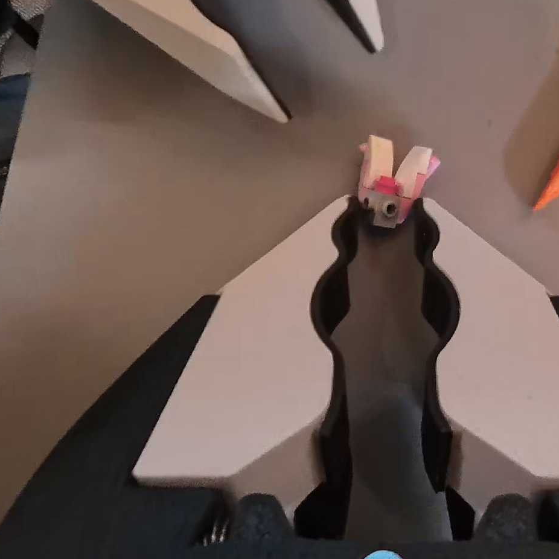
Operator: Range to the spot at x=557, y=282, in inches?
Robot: 5
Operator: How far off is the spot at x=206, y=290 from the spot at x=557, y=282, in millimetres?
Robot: 110
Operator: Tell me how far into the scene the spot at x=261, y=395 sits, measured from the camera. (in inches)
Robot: 3
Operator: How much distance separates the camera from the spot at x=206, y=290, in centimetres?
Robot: 16
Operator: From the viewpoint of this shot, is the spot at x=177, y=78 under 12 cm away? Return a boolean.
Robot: False
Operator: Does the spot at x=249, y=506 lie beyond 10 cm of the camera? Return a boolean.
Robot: False
